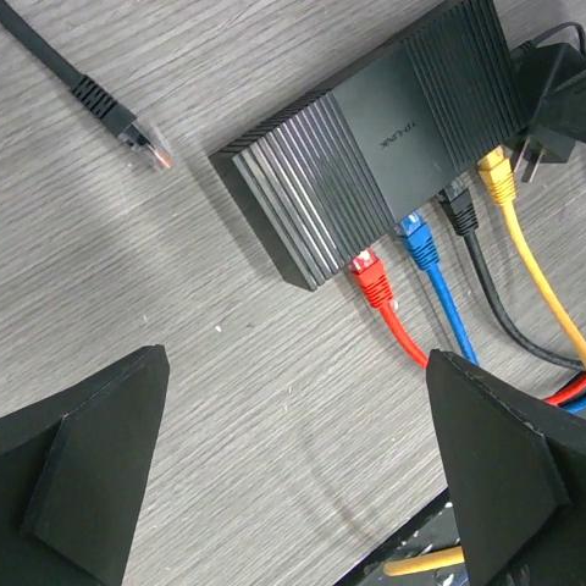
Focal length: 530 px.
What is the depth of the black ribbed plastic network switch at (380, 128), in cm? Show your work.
Real size ≈ 6.6 cm
Edge pixels: (341, 69), (427, 199)
Size in the image = √((427 - 341)² + (199 - 69)²) = 156 px
Distance = focal length · real size / size in the image = 530 · 6.6 / 156 = 22.4 cm
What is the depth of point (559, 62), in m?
0.251
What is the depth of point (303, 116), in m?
0.203
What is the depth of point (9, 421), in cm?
9.0
